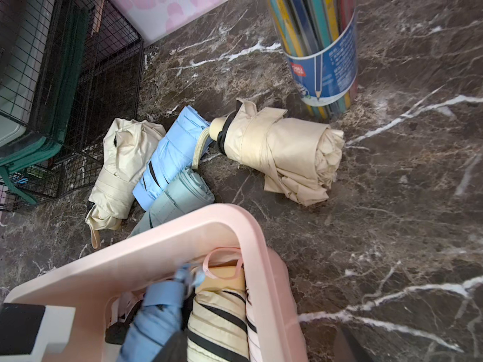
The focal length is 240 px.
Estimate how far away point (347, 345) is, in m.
0.08
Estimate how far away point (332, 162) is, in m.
0.24
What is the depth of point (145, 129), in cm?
34.6
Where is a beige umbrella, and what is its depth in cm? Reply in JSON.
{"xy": [288, 148], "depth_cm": 24.2}
